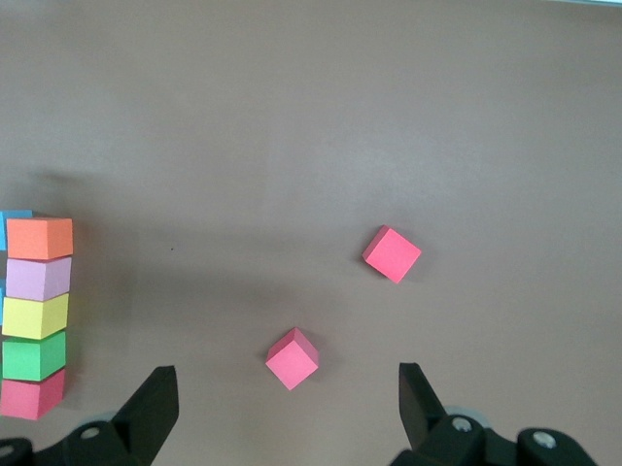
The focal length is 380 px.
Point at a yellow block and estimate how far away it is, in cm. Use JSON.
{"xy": [29, 319], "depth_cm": 57.7}
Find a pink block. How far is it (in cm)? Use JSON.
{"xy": [293, 361], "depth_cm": 57.5}
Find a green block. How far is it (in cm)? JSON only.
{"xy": [29, 359], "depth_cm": 58.6}
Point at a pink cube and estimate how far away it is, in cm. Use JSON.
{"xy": [26, 400], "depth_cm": 59.3}
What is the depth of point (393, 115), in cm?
59.5
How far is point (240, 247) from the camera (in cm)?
62.2
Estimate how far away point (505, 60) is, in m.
0.582
